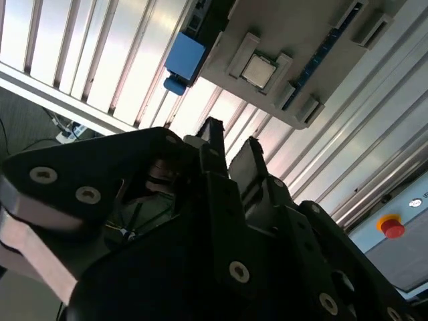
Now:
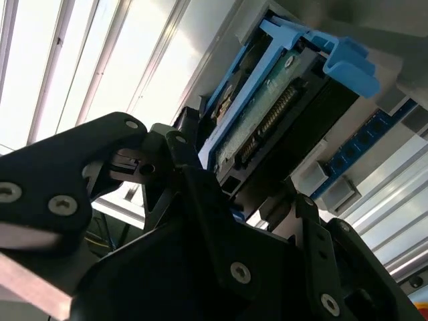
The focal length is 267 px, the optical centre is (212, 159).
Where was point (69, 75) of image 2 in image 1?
[89, 14]
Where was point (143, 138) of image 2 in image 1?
on the gripper
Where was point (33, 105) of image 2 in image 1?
[61, 43]
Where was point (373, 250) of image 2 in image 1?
[347, 172]
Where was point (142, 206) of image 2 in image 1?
hidden
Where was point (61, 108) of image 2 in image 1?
[83, 44]
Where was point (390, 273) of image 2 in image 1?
[366, 196]
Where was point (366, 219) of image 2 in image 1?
[337, 139]
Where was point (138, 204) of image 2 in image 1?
hidden
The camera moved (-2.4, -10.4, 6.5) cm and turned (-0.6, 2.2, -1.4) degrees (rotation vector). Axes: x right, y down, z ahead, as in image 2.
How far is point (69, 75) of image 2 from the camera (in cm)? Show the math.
Same point in image 1: (89, 14)
Lens distortion: small
With the camera's turn undone = (89, 14) rotated by (0.6, -2.2, 1.4) degrees = (79, 4)
Disparity in y = 4 - 75 = -71 px
Pixels from centre = 4 - 159 = -155 px
Depth = (focal length * move down - pixels from centre * move ahead) / disparity = (267 * (-10.4) - (-155) * 6.5) / (-71) = (-2776.8 - (-1007.5)) / (-71) = -1769.3 / (-71) = 24.9 cm
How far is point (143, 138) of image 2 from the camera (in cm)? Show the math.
Same point in image 1: it moves with the camera, so can't triangulate
Estimated depth ~ 10.3 cm
